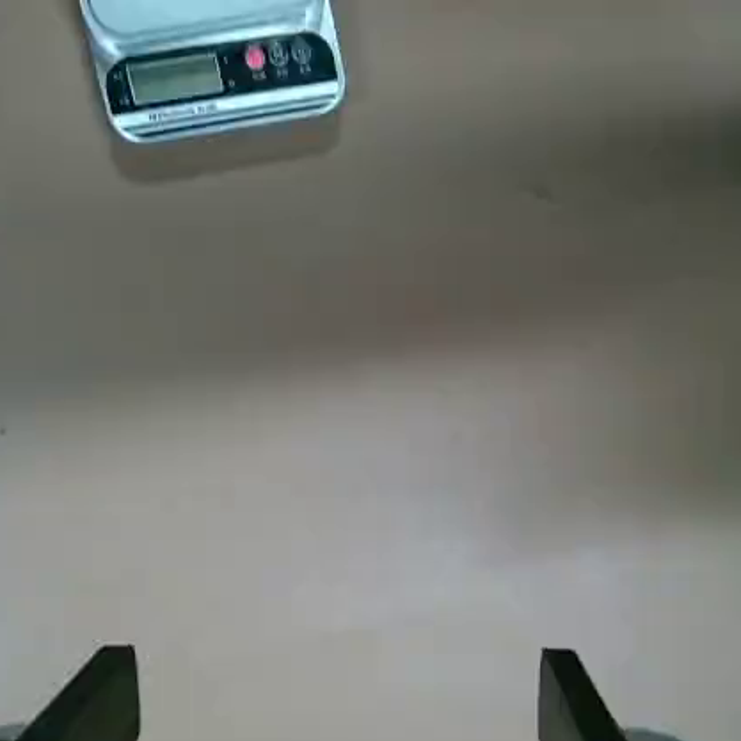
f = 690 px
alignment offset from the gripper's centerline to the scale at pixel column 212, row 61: Left 9.9 cm and up 24.5 cm.
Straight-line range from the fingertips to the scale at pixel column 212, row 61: 39.6 cm.
